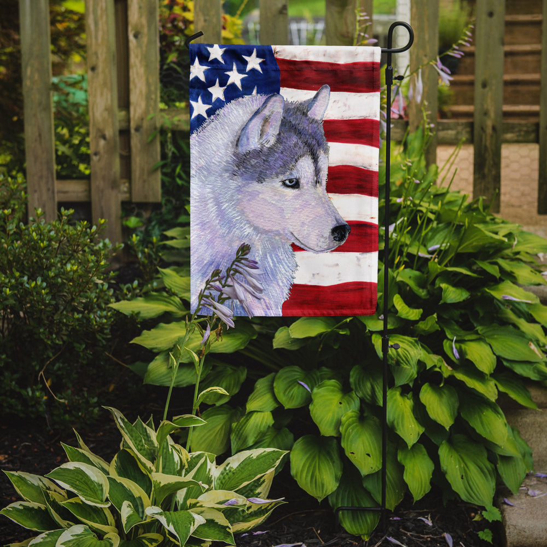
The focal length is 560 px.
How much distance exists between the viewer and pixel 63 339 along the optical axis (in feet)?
8.10

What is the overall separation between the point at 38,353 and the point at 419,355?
64.0 inches

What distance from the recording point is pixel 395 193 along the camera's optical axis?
285 centimetres

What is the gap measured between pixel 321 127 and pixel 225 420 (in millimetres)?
1194

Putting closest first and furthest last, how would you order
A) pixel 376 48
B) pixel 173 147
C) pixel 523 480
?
1. pixel 376 48
2. pixel 523 480
3. pixel 173 147

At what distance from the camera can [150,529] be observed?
1715 mm

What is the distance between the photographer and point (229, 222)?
203 centimetres

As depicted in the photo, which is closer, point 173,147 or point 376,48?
point 376,48

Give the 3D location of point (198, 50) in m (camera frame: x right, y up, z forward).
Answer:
(-0.26, 0.77, 1.94)

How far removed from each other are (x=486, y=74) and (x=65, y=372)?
3.08 m

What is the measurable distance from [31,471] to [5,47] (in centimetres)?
341

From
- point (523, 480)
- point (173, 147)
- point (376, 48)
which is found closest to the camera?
point (376, 48)

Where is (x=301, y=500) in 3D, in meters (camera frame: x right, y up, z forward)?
(0.11, -0.91, 2.24)

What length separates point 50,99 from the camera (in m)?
3.50

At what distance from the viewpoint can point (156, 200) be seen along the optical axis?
3625mm

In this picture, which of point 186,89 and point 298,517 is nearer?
point 298,517

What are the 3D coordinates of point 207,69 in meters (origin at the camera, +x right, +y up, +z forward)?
(-0.23, 0.72, 1.97)

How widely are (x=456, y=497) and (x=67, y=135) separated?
353cm

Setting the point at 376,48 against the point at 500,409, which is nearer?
the point at 376,48

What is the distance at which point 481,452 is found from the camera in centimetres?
214

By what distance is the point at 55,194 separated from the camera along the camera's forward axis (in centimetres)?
356

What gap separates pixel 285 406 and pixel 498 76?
2.70 metres

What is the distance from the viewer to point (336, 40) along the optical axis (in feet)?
11.1
